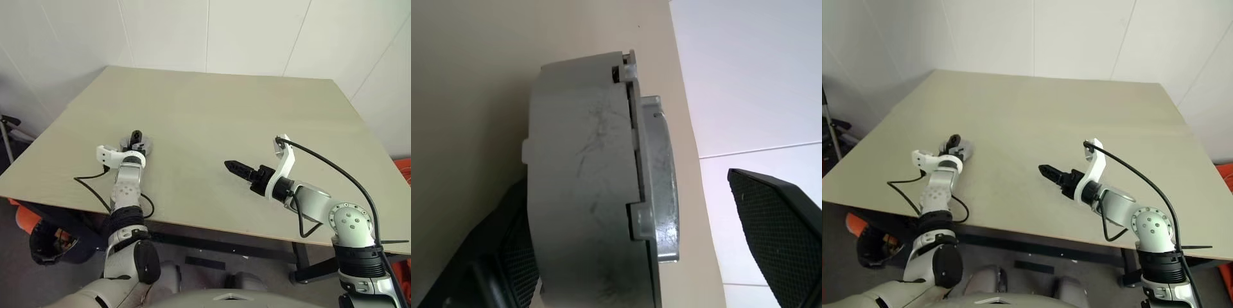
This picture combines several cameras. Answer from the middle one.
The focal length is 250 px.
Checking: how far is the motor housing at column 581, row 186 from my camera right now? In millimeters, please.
63mm.

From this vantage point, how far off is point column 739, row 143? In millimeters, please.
595mm.

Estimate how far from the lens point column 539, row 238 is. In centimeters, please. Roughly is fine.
6cm.

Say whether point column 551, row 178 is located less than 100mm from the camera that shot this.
Yes.

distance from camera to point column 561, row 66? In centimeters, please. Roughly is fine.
8cm.

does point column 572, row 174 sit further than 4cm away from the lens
Yes.

